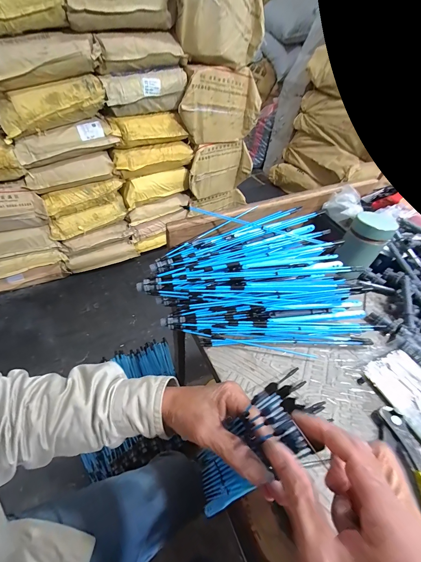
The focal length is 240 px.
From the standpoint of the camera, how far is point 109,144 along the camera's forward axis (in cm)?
106.0

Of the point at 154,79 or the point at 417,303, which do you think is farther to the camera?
the point at 154,79

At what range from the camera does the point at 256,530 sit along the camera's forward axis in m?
0.698

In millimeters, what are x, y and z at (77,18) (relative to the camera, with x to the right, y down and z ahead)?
(-455, -895, 755)

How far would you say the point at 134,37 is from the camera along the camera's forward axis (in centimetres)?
86.4

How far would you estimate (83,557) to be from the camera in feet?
1.118

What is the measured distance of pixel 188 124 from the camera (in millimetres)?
1145

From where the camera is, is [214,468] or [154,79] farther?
[154,79]

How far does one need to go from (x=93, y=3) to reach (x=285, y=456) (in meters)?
1.307

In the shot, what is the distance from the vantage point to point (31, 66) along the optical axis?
2.482 ft

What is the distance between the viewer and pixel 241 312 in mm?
382

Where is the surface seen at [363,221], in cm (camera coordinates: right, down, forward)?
(26.1, -10.5, 45.0)

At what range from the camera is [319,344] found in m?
0.402

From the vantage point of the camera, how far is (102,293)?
130.1 centimetres

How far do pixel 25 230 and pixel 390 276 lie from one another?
138.0cm

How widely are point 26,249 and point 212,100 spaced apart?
1177 millimetres

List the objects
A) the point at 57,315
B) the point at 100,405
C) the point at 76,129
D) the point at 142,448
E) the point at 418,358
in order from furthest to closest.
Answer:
the point at 57,315 → the point at 76,129 → the point at 142,448 → the point at 418,358 → the point at 100,405

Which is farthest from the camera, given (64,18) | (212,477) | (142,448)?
(64,18)

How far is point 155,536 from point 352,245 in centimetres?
59.3

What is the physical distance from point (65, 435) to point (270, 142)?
8.206 ft

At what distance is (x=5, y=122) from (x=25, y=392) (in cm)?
108.6

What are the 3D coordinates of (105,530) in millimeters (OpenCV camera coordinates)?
(-165, 382, 376)

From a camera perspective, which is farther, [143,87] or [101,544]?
[143,87]
